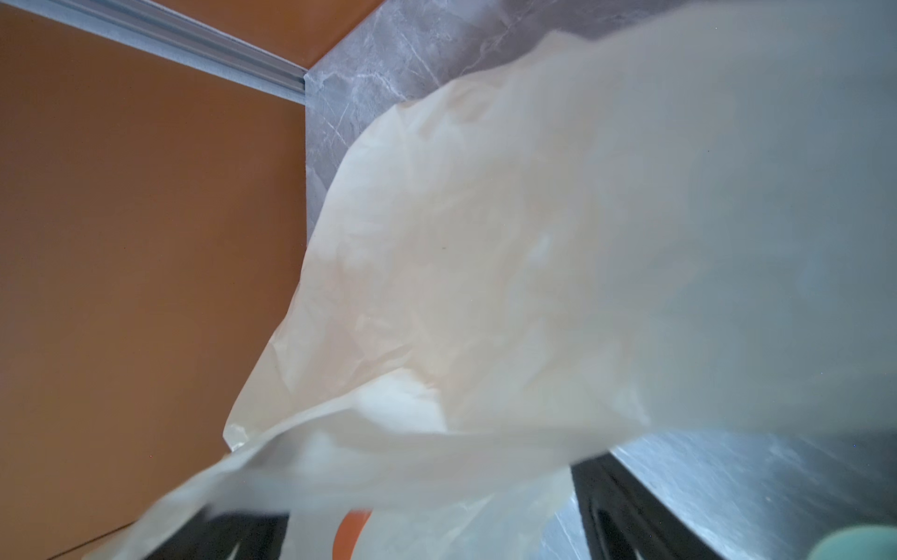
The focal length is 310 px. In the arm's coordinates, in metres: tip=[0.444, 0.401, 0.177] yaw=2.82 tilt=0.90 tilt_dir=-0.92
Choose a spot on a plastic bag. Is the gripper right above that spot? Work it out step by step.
Plastic bag: at (705, 271)
Where the gripper would land: (606, 352)
Gap right in the image: about 0.049 m
Gap up in the image: about 0.050 m
Image right, in the arm's axes = (cos(yaw), sin(yaw)) = (cos(2.82), sin(2.82)) = (-0.949, 0.316)
Image up, in the arm's axes = (-sin(yaw), cos(yaw)) = (-0.316, -0.949)
Move = gap right * image right + gap up * image up = 0.049 * (-0.949, 0.316) + 0.050 * (-0.316, -0.949) = (-0.062, -0.032) m
New position = tip + move = (0.444, 0.401) + (-0.062, -0.032) = (0.382, 0.369) m
Length of the move = sqrt((-0.062)^2 + (-0.032)^2) = 0.070 m
Lined up (within 0.02 m)? 0.070 >= 0.02, so no
